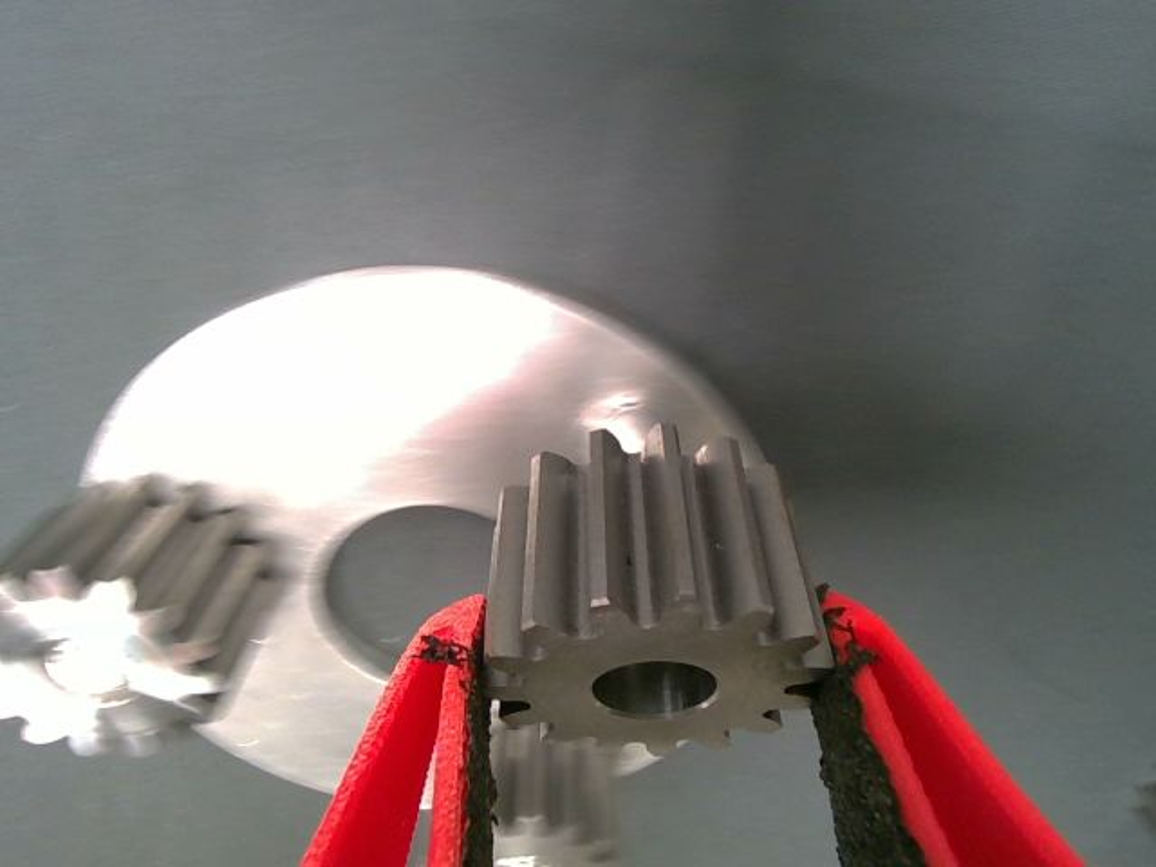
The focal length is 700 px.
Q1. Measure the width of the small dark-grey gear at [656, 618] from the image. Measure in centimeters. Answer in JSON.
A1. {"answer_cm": 3.7}

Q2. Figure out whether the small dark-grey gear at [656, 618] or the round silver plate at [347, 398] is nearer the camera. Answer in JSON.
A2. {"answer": "small dark-grey gear"}

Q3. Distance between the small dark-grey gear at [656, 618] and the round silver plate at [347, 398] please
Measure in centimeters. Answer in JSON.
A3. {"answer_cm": 7.3}

